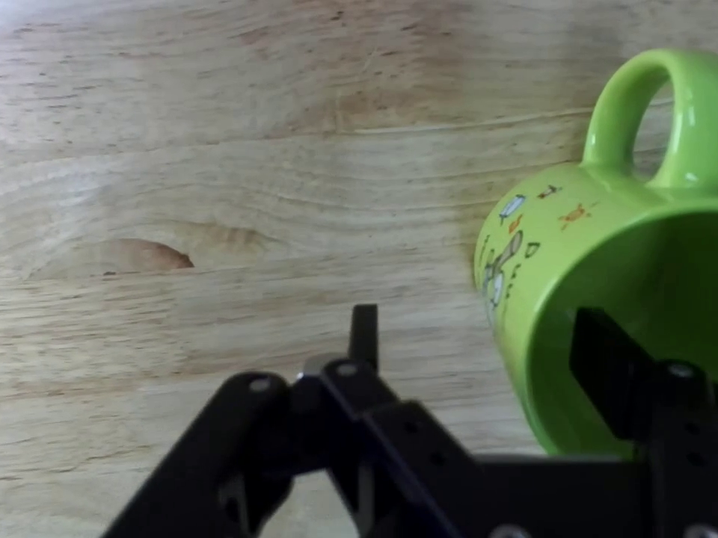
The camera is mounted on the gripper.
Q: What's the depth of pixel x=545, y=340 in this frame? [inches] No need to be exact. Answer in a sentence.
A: From the viewpoint of this photo, pixel x=545, y=340 is 9 in away.
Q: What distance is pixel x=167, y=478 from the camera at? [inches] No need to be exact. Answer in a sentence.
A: The range from the camera to pixel x=167, y=478 is 4 in.
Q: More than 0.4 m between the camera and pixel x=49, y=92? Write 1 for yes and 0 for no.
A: 0
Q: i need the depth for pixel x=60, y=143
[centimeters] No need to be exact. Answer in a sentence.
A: Pixel x=60, y=143 lies at roughly 23 cm from the camera.
